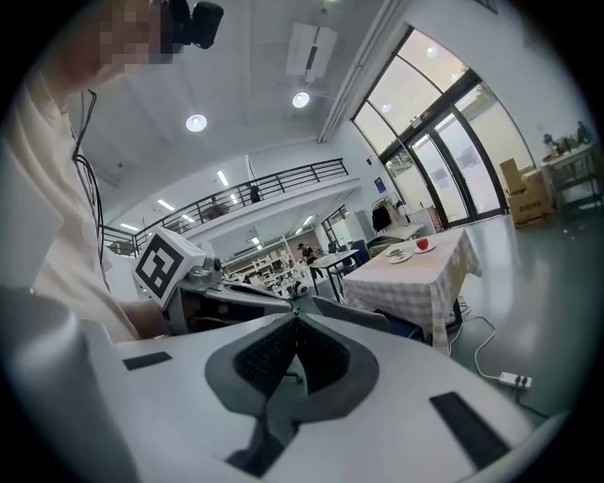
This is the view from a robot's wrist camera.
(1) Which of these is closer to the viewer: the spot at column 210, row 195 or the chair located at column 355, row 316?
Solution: the chair located at column 355, row 316
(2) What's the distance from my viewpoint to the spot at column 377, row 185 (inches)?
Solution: about 158.4 in
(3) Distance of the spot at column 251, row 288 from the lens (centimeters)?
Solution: about 20.6 cm
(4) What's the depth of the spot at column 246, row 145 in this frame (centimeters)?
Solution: about 412.4 cm
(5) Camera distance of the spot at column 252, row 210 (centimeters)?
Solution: about 367.0 cm
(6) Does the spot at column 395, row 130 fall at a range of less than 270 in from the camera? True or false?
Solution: true
